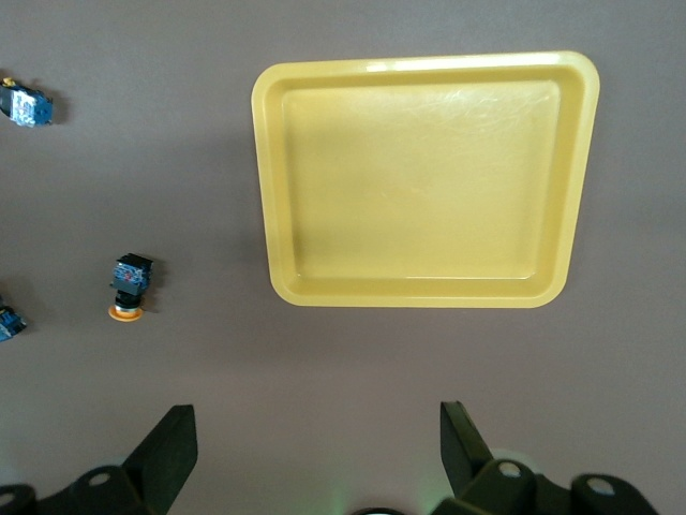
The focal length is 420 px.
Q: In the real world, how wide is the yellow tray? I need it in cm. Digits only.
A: 33.0
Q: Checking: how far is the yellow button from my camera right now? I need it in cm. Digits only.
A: 50.4
